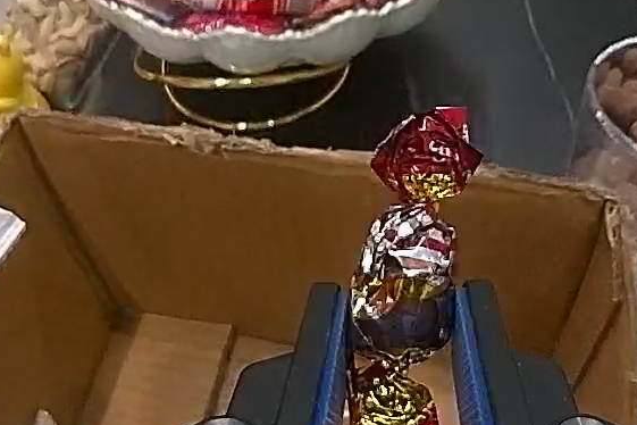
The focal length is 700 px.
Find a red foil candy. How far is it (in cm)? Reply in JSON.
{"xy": [424, 158], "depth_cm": 11.9}
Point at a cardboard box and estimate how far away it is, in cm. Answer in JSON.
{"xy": [172, 256], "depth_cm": 29.1}
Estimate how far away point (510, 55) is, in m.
0.514
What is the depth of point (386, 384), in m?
0.112
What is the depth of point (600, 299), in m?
0.223
